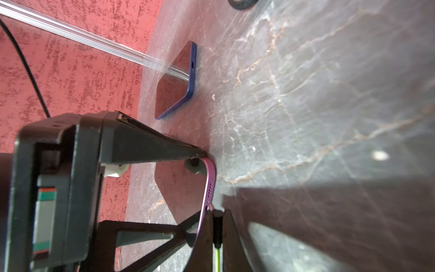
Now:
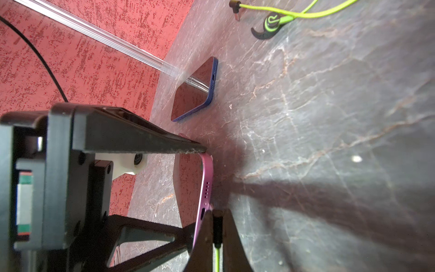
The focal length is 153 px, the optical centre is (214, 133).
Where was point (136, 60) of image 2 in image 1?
[116, 56]
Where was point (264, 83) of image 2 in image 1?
[249, 64]
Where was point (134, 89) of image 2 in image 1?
[117, 88]
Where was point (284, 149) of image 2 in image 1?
[278, 145]
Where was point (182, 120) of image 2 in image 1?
[166, 117]
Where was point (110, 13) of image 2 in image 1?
[77, 6]
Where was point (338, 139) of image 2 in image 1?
[350, 128]
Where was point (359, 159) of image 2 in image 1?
[384, 156]
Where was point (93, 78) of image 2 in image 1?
[69, 81]
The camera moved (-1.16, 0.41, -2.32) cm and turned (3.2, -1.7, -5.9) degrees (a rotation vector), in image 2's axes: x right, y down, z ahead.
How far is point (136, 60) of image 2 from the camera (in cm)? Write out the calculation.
In image 1: (116, 56)
Lens distortion: small, but non-square pixels can throw off triangulation
Estimated depth ≈ 71.0 cm
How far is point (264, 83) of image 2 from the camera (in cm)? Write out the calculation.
In image 1: (249, 64)
Lens distortion: small, but non-square pixels can throw off triangulation
Estimated depth ≈ 13.3 cm
